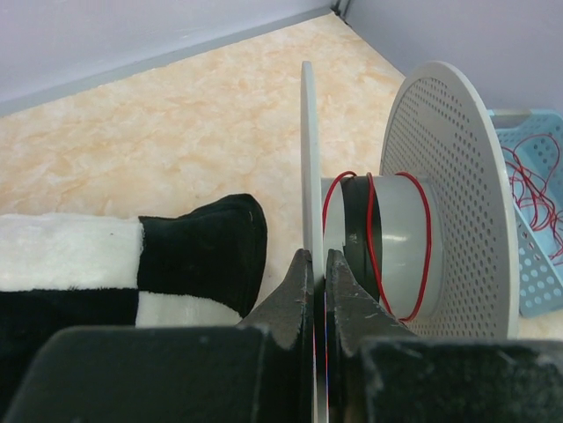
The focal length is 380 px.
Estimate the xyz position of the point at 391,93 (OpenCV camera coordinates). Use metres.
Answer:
(0.188, -0.201, 0.632)

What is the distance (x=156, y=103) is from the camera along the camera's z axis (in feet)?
1.694

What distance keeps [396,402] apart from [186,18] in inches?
24.90

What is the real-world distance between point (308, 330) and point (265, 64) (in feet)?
1.915

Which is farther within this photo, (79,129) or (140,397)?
(79,129)

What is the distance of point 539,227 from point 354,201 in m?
0.507

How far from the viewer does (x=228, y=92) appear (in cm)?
55.4

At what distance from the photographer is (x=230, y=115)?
53.2 centimetres

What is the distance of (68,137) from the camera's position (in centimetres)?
46.3

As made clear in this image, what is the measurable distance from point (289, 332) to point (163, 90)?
0.519 m

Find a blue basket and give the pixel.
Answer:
(555, 270)

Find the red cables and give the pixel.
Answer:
(369, 230)

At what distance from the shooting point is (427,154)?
186 millimetres

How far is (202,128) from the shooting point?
510 mm

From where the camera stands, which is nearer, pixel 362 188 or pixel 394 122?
pixel 362 188

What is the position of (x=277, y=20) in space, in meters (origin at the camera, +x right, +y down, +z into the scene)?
(-0.006, -0.338, 0.676)

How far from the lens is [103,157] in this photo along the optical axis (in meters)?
0.459

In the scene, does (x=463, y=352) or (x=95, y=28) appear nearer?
(x=463, y=352)

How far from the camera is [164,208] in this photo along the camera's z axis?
442mm
